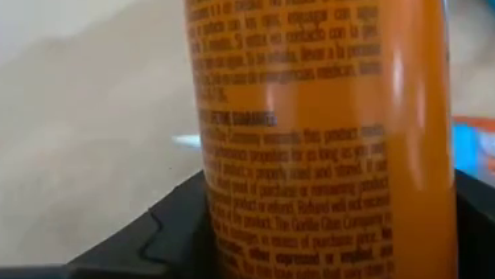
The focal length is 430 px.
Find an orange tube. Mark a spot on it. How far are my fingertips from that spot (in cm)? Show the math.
Where the fingertips would meet: pixel (320, 168), depth ~ 11.0 cm
Orange tube: pixel (310, 77), depth ~ 6.2 cm
Ahead = object depth - fingertip depth = 6.2 - 11.0 = -4.8 cm
Right of the fingertips ~ -0.6 cm
Down from the fingertips ~ -2.1 cm
Total distance = sqrt(ahead**2 + right**2 + down**2) = sqrt((-4.8)**2 + (-0.6)**2 + (-2.1)**2) = 5.3 cm
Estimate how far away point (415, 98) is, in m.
0.065
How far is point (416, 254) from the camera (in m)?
0.066
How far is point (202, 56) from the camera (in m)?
0.070
